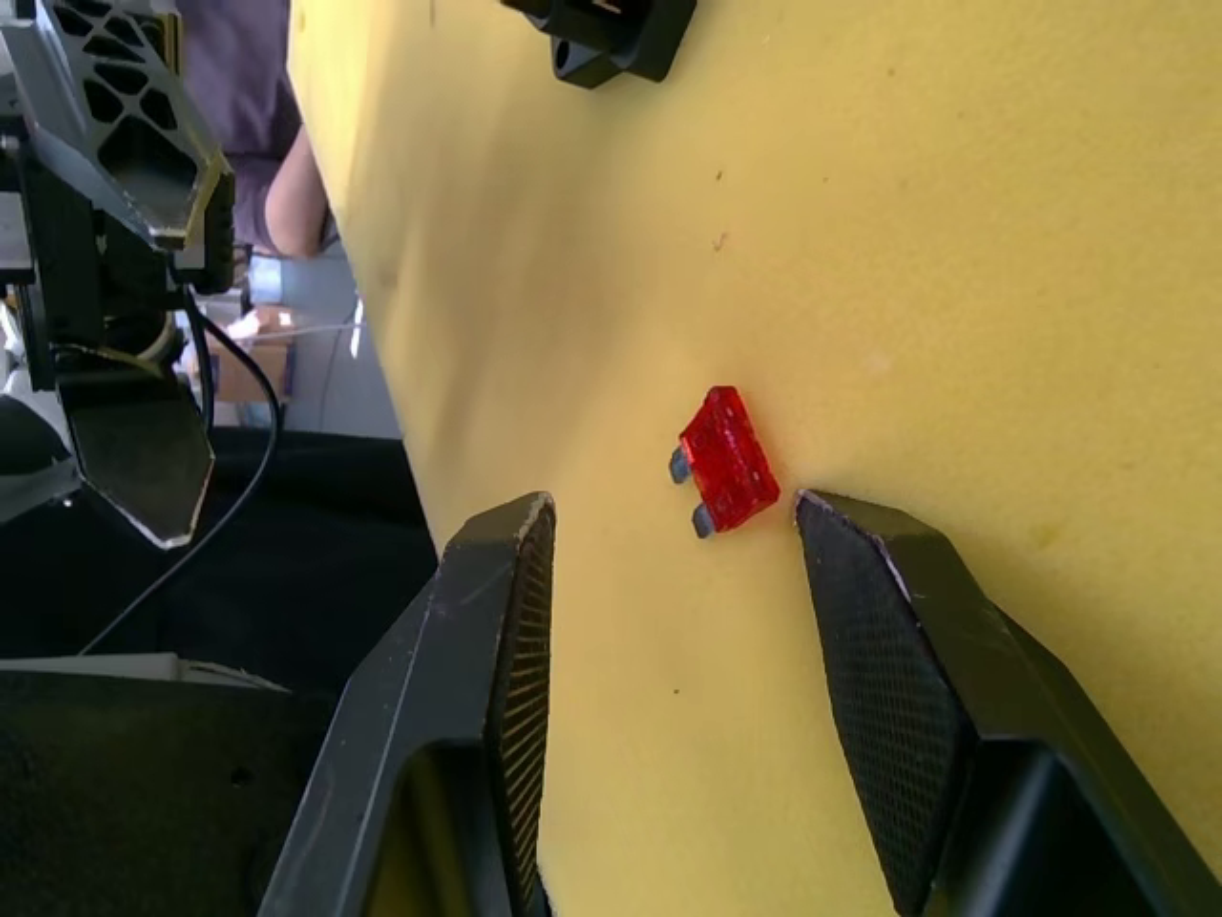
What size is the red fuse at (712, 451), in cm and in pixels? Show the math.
Physical span ≈ 1.9 cm
Endpoints: (696, 413), (742, 522)
Span in pixels = √((742 - 696)² + (522 - 413)²) = 118 px
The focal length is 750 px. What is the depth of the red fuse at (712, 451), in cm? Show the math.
Depth = focal length × physical span / span in pixels = 750 × 1.9 / 118 = 12.1 cm
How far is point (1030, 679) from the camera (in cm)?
6.1
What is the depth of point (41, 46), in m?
0.13
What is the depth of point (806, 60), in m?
0.10
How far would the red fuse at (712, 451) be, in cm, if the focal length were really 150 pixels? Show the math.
Depth = focal length × physical span / span in pixels = 150 × 1.9 / 118 = 2.4 cm
